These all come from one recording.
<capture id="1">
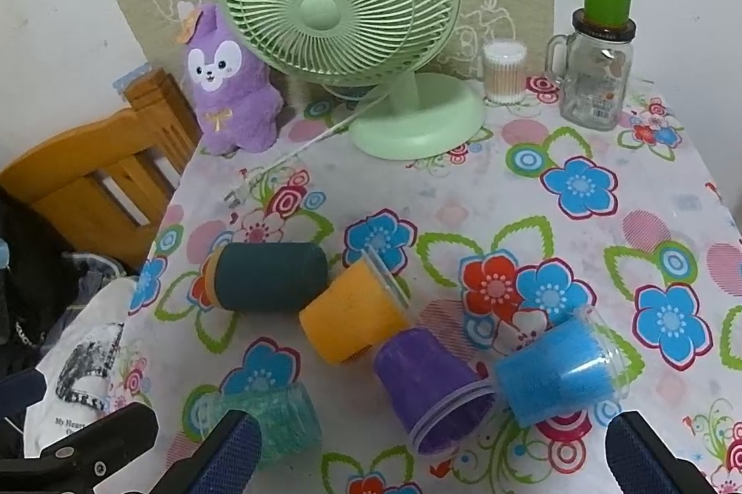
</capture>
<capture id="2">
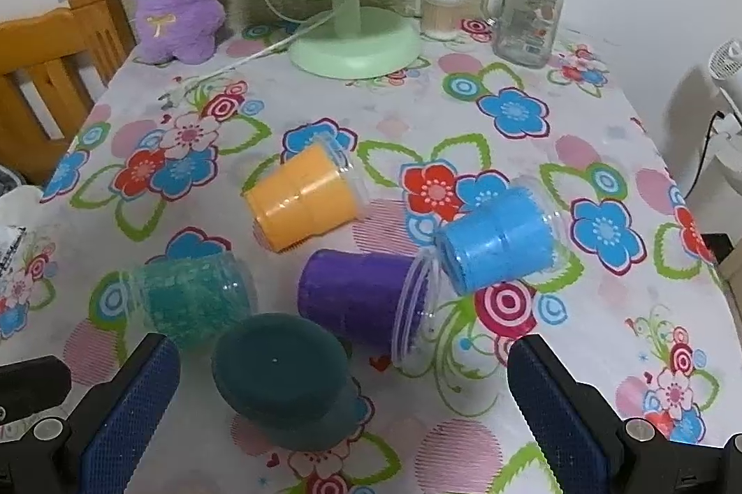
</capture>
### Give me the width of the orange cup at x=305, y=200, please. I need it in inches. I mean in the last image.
That'd be about 2.9 inches.

